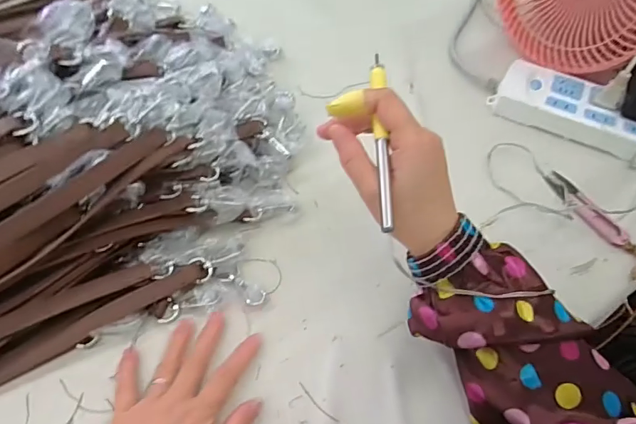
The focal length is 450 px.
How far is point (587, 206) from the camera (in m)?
0.455
